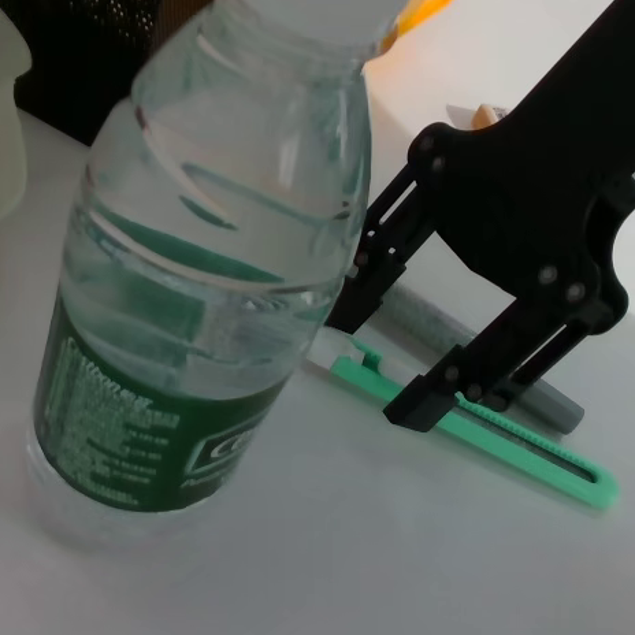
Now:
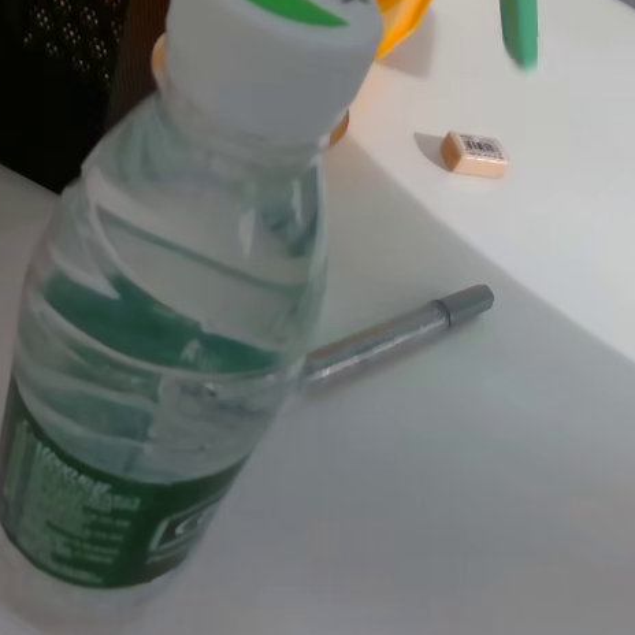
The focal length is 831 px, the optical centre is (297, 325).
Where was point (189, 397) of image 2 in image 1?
[230, 310]
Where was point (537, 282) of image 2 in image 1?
hidden
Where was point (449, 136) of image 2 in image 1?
[481, 108]
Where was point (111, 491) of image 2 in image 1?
[152, 407]
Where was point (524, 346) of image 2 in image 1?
hidden
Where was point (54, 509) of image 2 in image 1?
[95, 427]
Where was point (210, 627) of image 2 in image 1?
[238, 561]
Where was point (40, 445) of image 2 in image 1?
[84, 360]
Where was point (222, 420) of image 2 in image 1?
[260, 337]
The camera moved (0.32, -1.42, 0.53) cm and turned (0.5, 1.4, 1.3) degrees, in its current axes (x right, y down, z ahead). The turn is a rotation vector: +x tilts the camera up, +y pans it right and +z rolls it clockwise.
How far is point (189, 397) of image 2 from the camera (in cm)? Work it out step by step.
Same point in image 1: (230, 310)
Lens distortion: small
With the camera's turn undone = (230, 310) rotated by (-0.5, -1.4, -1.3) degrees = (209, 319)
Parallax in y = 319 - 397 = -78 px
Pixels from centre = 319 - 325 = -6 px
Depth = (focal length × move down - pixels from centre × move ahead) / parallax = (831 × (-1.42) - (-6) × 0.53) / (-78) = (-1180.02 - (-3.18)) / (-78) = -1176.84 / (-78) = 15.1 cm
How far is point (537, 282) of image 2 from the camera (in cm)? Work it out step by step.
Same point in image 1: hidden, so can't triangulate
Depth ≈ 40.5 cm
